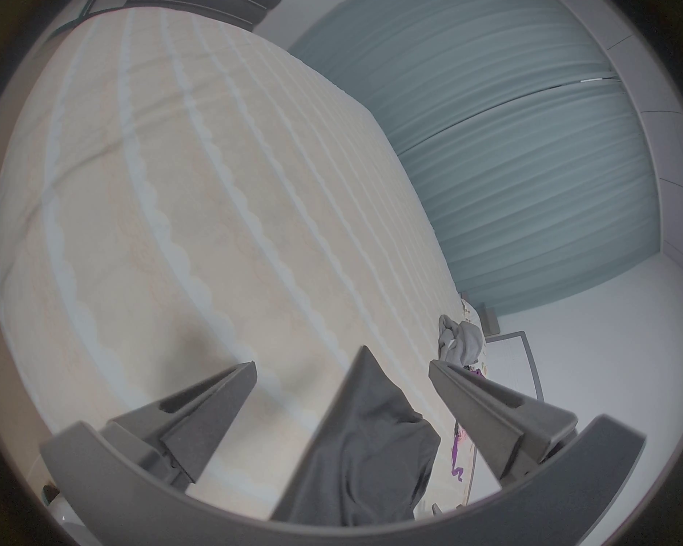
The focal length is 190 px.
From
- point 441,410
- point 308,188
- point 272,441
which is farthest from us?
point 441,410

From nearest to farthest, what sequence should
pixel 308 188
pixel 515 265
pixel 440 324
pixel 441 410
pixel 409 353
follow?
1. pixel 308 188
2. pixel 409 353
3. pixel 441 410
4. pixel 440 324
5. pixel 515 265

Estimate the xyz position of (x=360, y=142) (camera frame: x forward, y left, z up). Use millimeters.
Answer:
(522, -60, 413)

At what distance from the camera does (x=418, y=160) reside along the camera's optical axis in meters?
1.251

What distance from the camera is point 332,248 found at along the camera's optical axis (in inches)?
9.76

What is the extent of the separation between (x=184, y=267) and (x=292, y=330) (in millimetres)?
104

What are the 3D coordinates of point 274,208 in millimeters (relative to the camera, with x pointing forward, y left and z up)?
(192, 72, 69)

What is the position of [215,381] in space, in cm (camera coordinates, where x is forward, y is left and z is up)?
(6.6, 5.5, -4.7)

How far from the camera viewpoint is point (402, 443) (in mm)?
209

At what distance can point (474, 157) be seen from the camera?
41.54 inches

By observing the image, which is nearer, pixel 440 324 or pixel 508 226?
pixel 440 324

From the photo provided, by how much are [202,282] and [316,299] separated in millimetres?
113

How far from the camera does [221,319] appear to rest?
0.122 m

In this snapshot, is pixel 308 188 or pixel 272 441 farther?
pixel 308 188

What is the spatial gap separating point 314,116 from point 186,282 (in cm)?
41.8

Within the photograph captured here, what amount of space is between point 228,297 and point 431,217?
1589mm

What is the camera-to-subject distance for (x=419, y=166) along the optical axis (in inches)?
49.99

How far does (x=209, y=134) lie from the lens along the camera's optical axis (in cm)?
14.4

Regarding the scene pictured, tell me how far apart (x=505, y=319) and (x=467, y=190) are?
120.2 cm

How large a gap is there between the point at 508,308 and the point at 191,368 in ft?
7.028

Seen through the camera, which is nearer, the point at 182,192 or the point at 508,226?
the point at 182,192

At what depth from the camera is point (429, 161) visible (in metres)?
1.220

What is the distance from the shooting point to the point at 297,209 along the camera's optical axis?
0.218 meters
